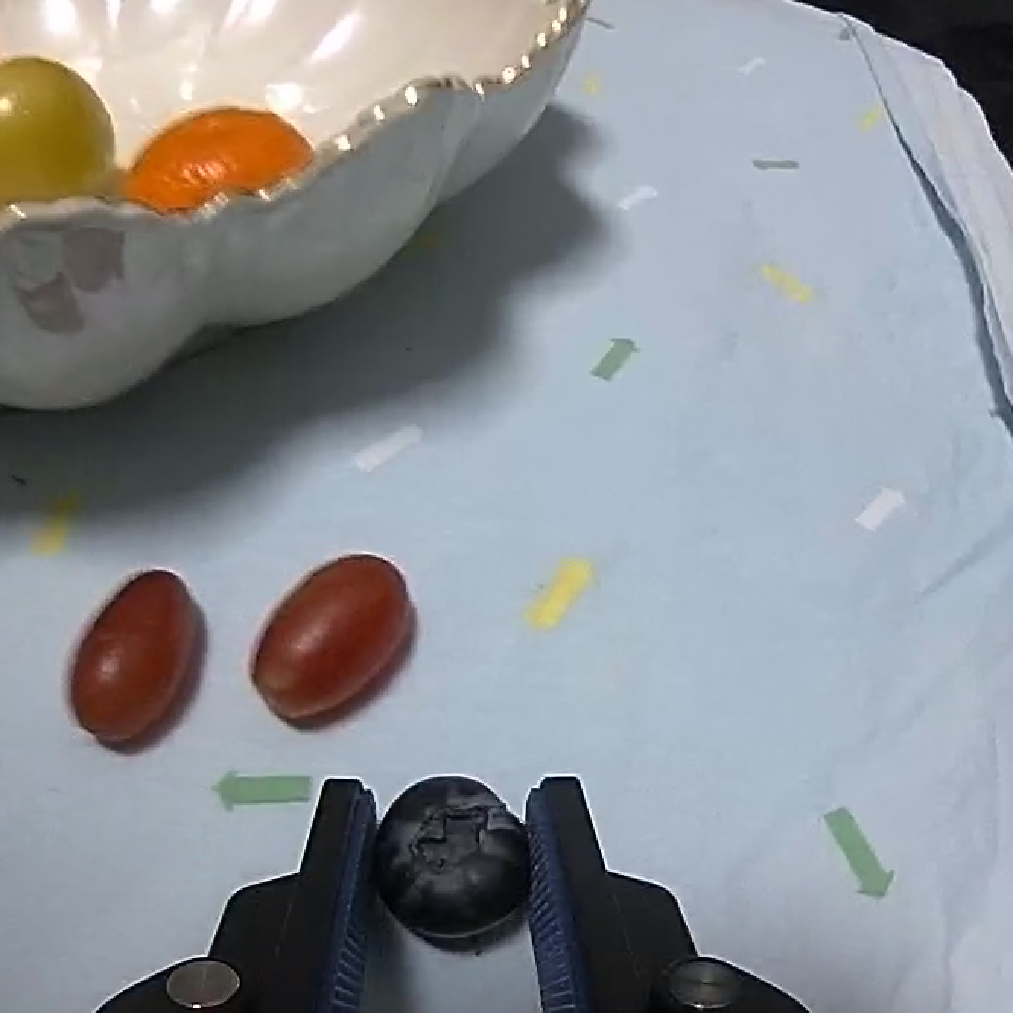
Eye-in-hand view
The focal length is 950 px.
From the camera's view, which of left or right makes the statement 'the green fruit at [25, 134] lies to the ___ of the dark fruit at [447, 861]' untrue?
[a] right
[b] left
a
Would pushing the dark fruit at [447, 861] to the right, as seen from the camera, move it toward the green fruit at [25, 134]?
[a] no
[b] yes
a
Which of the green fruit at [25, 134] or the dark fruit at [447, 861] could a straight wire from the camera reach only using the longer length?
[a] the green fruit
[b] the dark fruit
a
